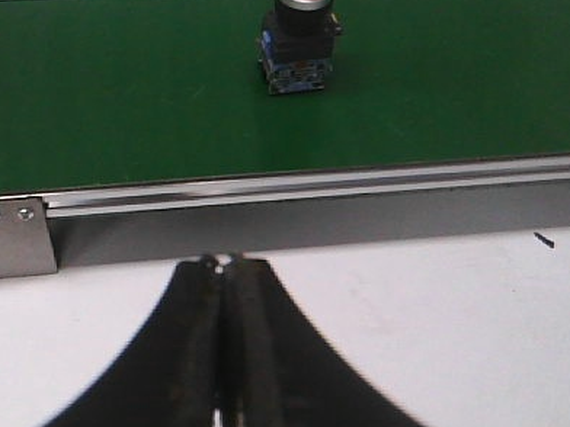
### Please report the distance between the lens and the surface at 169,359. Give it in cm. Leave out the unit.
8.1

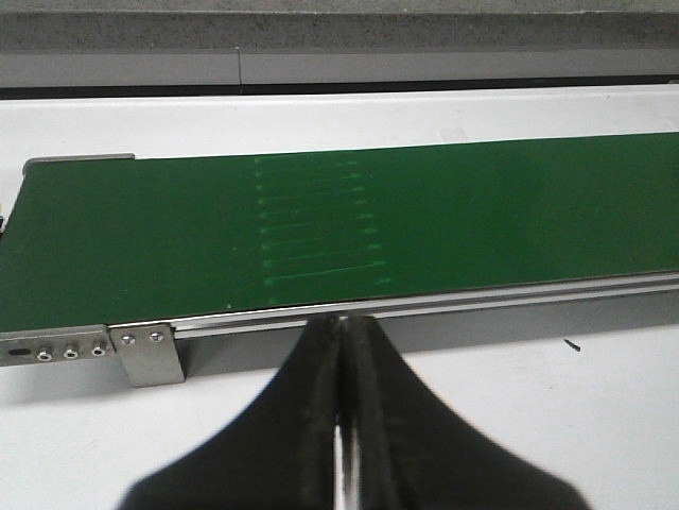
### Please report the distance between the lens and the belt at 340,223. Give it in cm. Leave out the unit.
37.7

